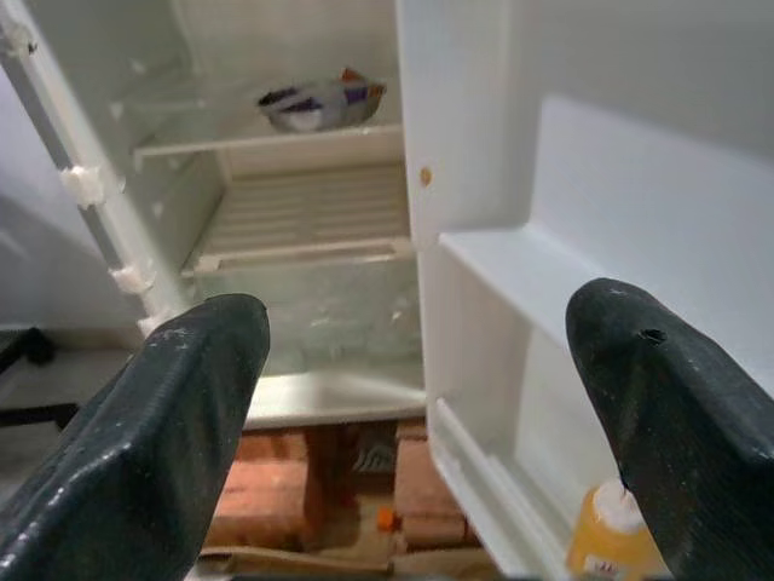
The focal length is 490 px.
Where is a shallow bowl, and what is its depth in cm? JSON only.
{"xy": [317, 102], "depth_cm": 57.5}
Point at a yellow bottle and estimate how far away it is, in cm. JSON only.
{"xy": [611, 538], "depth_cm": 37.0}
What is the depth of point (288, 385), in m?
0.818
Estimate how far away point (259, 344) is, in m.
0.095
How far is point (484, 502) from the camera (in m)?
0.513
